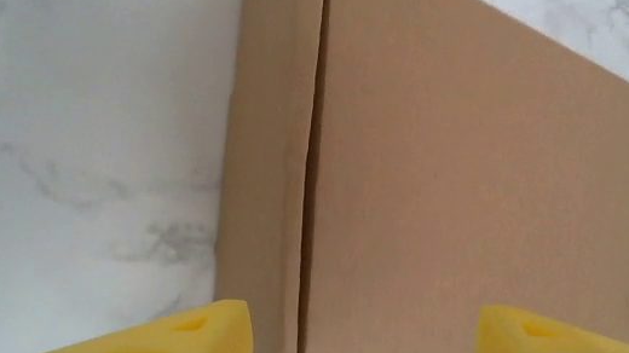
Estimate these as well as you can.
Is the box at (461, 207) within 0.02 m of the gripper's line of approach? True or false?
False.
Along the gripper's pointing direction, would the box at (461, 207) lie beyond a 0.16 m advance? True or false?
False.
